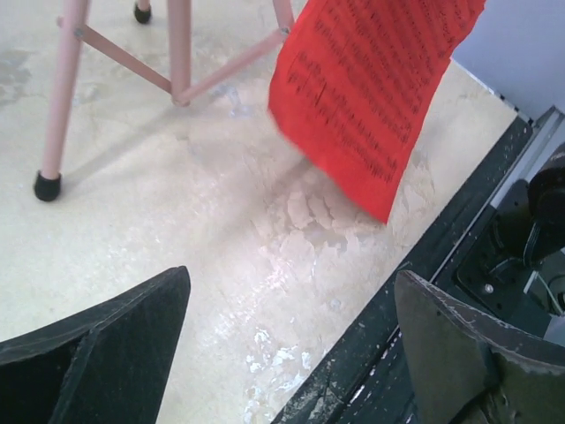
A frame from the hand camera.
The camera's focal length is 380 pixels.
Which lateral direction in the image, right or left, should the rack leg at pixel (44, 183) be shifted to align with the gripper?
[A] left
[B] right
[B] right
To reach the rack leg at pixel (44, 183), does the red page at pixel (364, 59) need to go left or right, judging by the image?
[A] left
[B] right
[A] left
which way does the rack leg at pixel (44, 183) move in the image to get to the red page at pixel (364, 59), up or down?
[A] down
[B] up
[B] up
